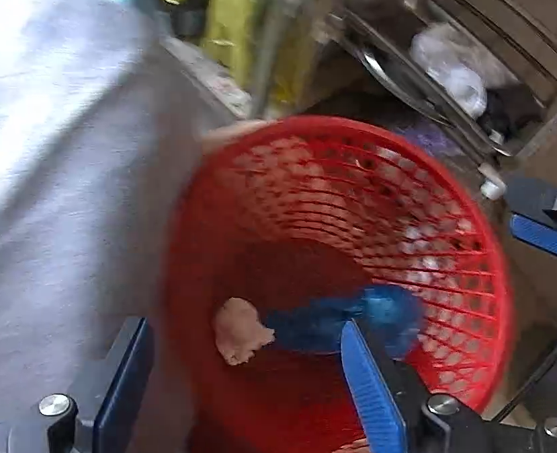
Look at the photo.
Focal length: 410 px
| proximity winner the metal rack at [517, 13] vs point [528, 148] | metal rack at [517, 13] |
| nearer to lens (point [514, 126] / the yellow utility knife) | not in the image |
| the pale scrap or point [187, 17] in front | pale scrap |
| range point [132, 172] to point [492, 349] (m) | 0.255 |
